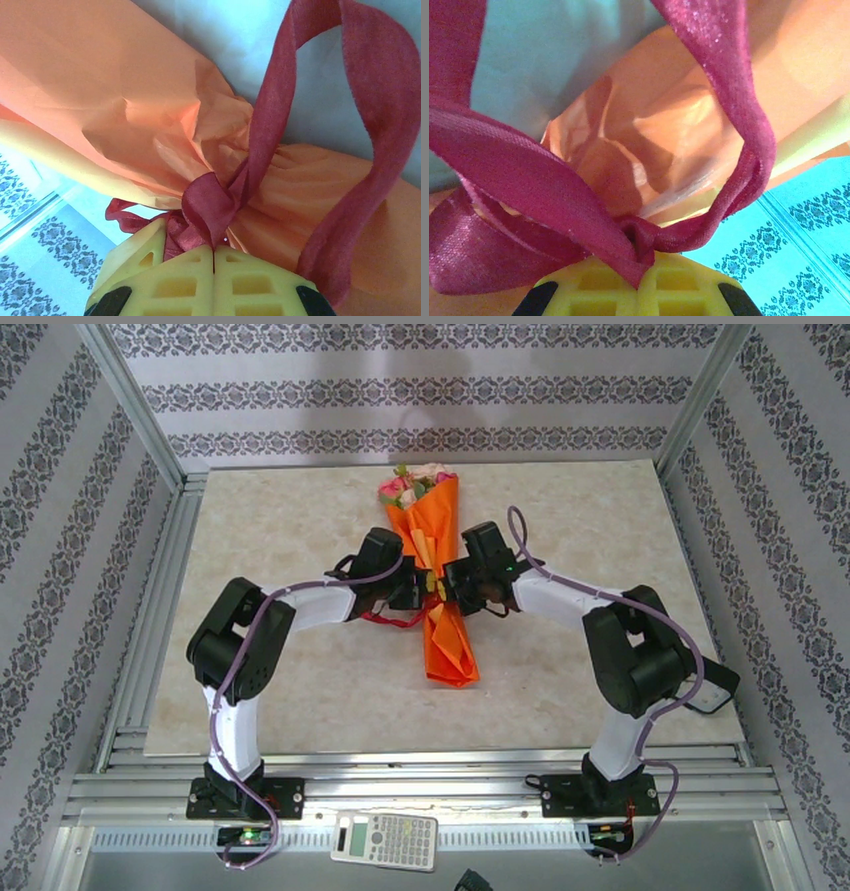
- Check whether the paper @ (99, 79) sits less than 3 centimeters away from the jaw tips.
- No
